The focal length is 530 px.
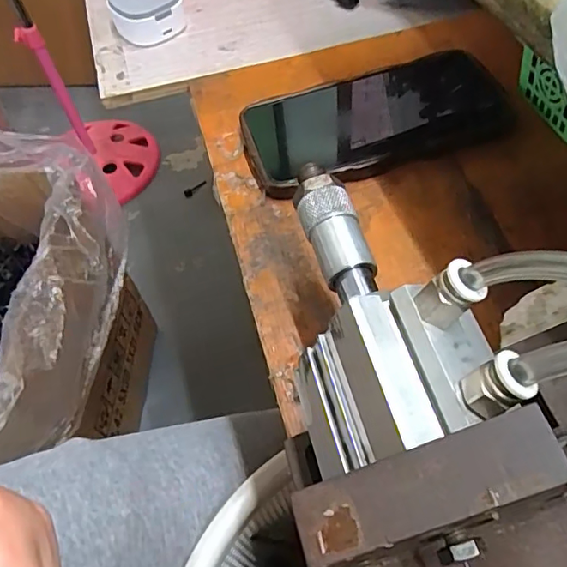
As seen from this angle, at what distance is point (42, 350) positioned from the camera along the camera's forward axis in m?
0.569

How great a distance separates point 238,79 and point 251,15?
8.2 centimetres

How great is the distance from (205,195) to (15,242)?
0.506 m

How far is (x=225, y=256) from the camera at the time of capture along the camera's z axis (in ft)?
3.742

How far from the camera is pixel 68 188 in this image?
0.687 m

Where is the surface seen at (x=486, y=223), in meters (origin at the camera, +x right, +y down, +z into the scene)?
(0.116, -0.035, 0.302)

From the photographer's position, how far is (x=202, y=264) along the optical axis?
1145 mm

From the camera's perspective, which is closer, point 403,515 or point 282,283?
point 403,515

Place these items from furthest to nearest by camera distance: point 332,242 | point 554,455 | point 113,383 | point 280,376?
point 113,383 → point 280,376 → point 332,242 → point 554,455

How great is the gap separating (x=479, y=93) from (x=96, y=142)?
108.8 cm

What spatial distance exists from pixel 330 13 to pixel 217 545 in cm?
41.8

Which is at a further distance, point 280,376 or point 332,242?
point 280,376

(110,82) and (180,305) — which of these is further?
(180,305)

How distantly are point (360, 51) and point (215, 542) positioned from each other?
1.228 ft

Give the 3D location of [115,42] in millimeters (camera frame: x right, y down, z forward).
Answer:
(-133, -192, 418)

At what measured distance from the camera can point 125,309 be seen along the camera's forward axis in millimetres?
919

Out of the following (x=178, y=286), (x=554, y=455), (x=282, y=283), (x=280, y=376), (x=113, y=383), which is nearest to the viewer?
(x=554, y=455)

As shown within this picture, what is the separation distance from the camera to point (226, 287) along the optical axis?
1.163 metres

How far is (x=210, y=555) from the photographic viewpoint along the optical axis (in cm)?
39.1

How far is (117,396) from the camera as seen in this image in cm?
87.8

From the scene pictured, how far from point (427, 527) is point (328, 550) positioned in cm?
2.6

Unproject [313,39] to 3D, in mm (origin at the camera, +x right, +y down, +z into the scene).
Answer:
(24, -192, 411)

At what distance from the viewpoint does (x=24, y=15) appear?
42.30 inches
